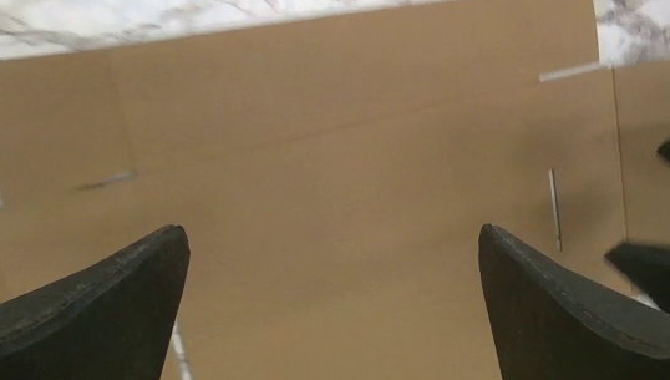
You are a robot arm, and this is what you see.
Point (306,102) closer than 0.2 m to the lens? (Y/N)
N
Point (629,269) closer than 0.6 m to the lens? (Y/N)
Y
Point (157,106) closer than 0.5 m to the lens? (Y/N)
Y
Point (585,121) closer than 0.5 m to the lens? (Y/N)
Y
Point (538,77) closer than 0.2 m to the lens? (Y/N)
N
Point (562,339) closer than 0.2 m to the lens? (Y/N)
Y
